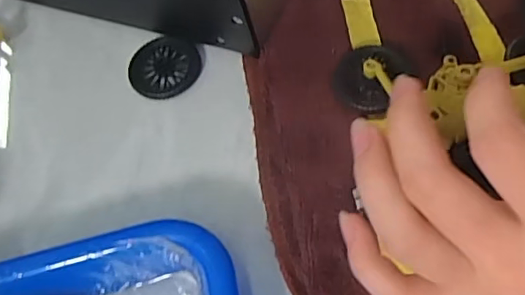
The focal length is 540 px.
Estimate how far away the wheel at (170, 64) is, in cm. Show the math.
Opposite edges: (127, 68), (202, 68)
Physical size ≈ 4.0 cm
Size in pixels = 202 - 127 = 75 px
Distance from the camera = focal length * physical size / size in pixels = 540 * 4.0 / 75 = 28.8 cm
